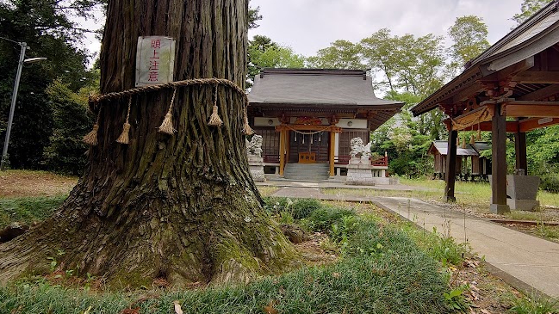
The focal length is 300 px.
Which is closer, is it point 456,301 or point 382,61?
point 456,301

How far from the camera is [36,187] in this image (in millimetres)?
6903

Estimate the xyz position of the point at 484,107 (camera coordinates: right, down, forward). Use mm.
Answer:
(3725, -892, 5231)

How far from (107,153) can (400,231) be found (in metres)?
2.31

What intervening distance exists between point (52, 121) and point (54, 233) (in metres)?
13.4

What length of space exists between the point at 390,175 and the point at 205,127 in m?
20.1

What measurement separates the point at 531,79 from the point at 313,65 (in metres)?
22.3

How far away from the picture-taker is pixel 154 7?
6.39 feet

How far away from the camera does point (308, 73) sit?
18345mm

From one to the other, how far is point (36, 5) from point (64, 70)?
2599mm

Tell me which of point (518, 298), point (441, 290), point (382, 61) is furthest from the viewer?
point (382, 61)

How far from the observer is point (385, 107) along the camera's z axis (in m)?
12.8

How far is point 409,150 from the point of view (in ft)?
68.7

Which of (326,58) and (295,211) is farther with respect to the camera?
(326,58)

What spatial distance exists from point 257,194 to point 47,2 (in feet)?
50.9

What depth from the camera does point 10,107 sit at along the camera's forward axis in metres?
11.3

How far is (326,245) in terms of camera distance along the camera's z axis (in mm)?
2340

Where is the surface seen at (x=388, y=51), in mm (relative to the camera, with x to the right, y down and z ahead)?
(8339, -8116, 22399)

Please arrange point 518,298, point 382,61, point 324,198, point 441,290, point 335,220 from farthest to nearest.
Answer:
point 382,61, point 324,198, point 335,220, point 518,298, point 441,290

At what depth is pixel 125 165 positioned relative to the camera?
74.9 inches

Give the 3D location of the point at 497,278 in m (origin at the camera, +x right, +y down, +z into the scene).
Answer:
(1.60, 0.89, 2.14)

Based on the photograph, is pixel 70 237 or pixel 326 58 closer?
pixel 70 237

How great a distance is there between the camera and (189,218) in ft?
5.90
